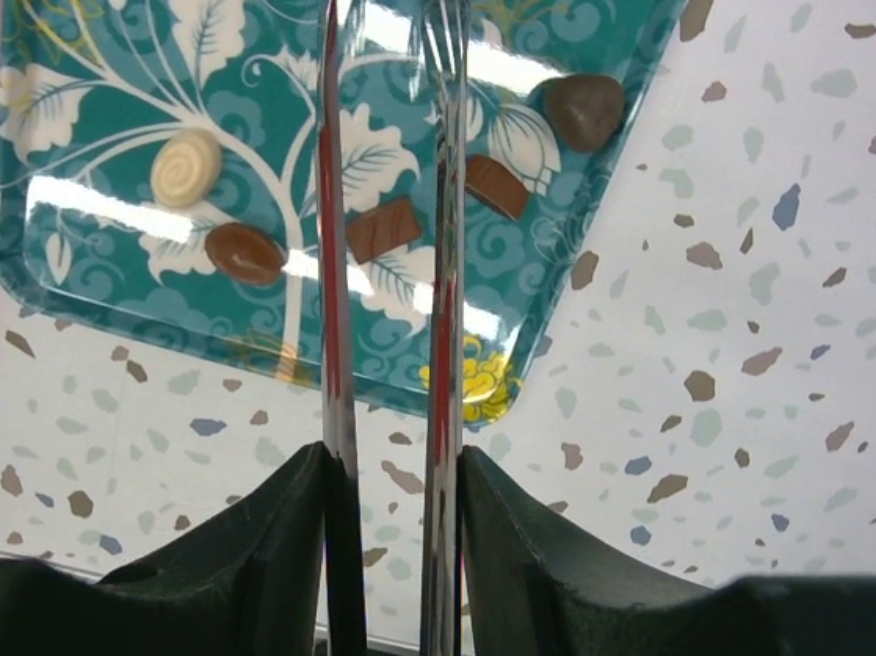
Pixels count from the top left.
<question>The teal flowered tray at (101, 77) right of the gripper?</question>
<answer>Nope.</answer>
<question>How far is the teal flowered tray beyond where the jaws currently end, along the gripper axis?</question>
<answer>The forward distance from the fingertips along the gripper's axis to the teal flowered tray is 19.6cm.</answer>
